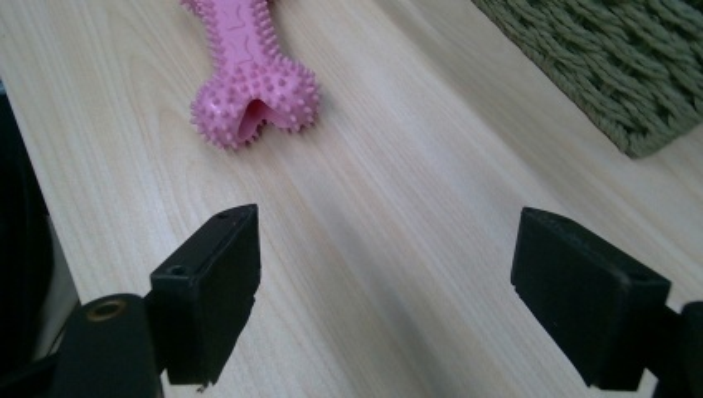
Is the toy seen at [252, 103] more distant from the camera than 5 in? Yes
What's the camera's distance to the basket seen at [612, 75] (inches)? Leave out the unit. 5.9
Checking: how far is the spot at pixel [309, 45] from my camera right now (inches)? Leave out the unit. 7.7
